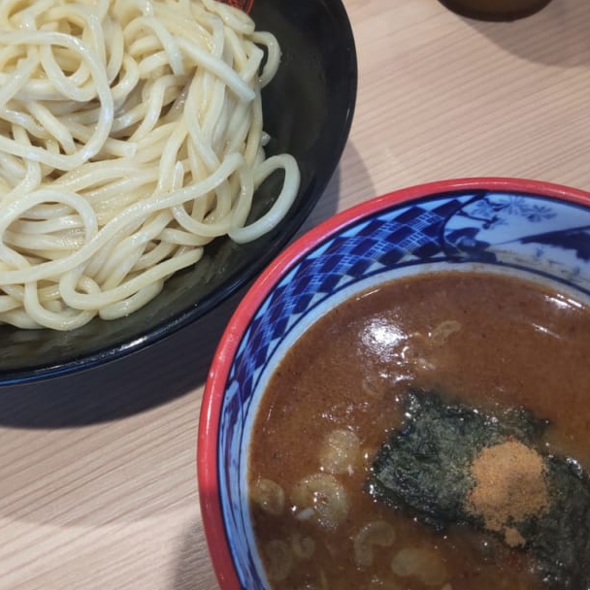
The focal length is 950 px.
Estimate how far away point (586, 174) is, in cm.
36.0
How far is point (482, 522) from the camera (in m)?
0.250
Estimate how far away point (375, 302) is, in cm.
27.9
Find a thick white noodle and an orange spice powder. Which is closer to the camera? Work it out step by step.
Thick white noodle: pixel (50, 146), depth ≈ 34.5 cm
Orange spice powder: pixel (508, 488), depth ≈ 25.1 cm
Comparison: 25.1 < 34.5
Answer: orange spice powder
